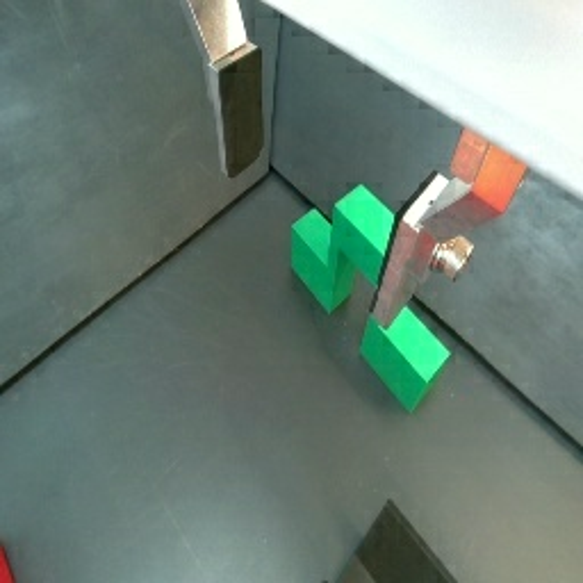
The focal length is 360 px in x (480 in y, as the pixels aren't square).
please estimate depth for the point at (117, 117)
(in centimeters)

Approx. 34.4 cm.

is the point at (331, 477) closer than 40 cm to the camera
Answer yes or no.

Yes.

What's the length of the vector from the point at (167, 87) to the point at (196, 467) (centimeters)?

Approx. 28.4 cm.

